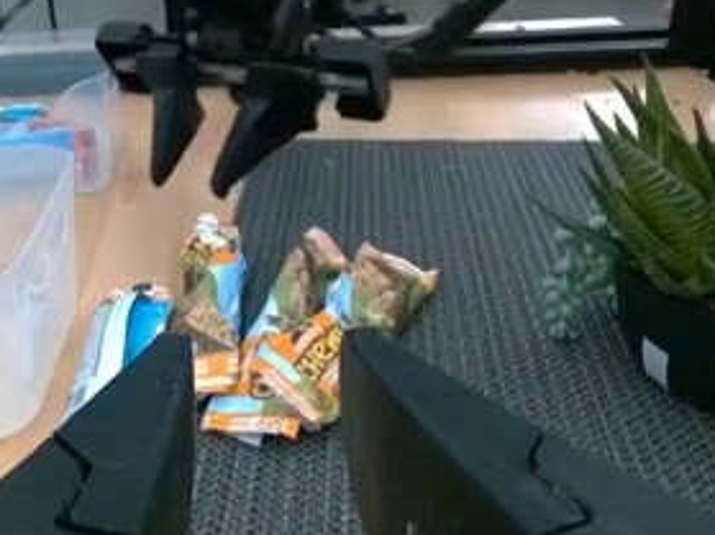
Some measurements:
the spot at pixel [298, 103] depth (cm):
47.1
depth of the spot at pixel [70, 533] (cm):
5.7
distance from camera to the spot at pixel [395, 90] (cm):
71.8
the spot at pixel [395, 90] to the spot at pixel [116, 387] dist (cm):
65.5
more remote of the spot at pixel [116, 387] and the spot at pixel [388, 249]:
spot at pixel [388, 249]
camera range to the spot at pixel [288, 474] (cm):
33.4
the spot at pixel [372, 311] camera depth (cm):
40.8
Euclidean the spot at pixel [70, 533]–the spot at pixel [372, 311] (cm):
35.2
